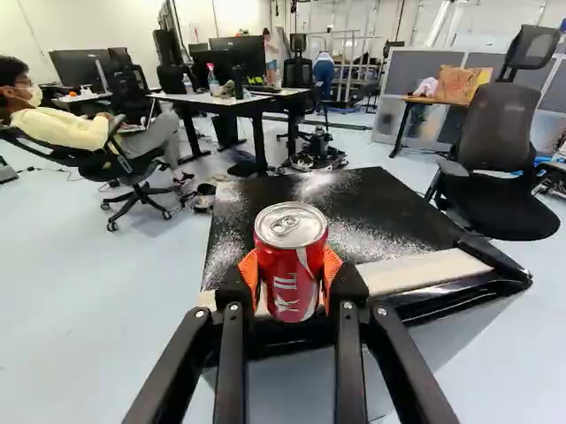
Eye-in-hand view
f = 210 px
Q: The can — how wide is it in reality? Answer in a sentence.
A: The true width of the can is 51 mm.
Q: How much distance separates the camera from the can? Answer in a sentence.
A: In camera coordinates, the can has a depth of 156 mm.
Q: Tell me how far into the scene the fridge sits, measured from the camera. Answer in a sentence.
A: The distance from the camera to the fridge comes out to 483 mm.
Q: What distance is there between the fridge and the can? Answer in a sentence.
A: The segment joining the fridge and the can has a length of 355 mm.
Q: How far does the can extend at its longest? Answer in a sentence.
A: Measured end to end, the can is approximately 114 mm.
